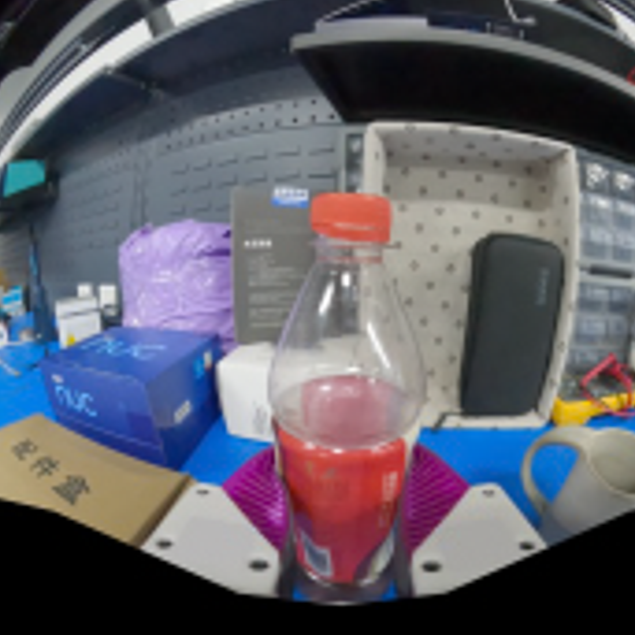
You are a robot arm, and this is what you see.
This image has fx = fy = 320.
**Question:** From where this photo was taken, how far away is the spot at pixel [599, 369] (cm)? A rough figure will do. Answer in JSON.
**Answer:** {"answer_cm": 32}

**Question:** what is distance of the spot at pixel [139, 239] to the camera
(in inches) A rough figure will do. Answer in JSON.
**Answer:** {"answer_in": 17}

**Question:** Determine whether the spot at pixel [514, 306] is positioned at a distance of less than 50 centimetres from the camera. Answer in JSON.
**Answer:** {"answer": true}

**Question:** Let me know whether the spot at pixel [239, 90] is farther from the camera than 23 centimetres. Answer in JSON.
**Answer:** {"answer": true}

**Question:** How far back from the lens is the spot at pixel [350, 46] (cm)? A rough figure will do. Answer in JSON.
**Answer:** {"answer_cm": 25}

